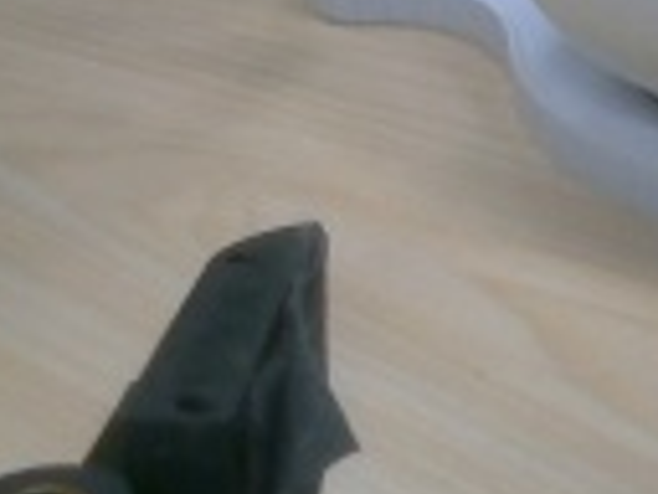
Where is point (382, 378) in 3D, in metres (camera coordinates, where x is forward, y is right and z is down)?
(0.230, 0.012, 0.027)

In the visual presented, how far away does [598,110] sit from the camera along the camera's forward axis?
263 millimetres

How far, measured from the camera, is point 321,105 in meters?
0.319

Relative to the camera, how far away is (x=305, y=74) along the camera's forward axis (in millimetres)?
335

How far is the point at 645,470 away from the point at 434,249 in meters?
0.080

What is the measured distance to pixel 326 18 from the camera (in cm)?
36.0

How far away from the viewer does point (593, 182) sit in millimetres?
261

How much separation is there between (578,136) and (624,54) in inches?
1.35

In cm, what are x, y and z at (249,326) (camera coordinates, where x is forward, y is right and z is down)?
(8.5, -0.6, 0.6)

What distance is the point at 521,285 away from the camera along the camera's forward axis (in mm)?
242

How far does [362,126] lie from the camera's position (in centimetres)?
30.6

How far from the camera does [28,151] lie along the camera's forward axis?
33.1 cm

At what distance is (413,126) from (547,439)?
0.387ft

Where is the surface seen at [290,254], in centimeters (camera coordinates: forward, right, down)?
(9.7, -0.3, 0.1)

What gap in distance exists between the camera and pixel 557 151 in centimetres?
27.0
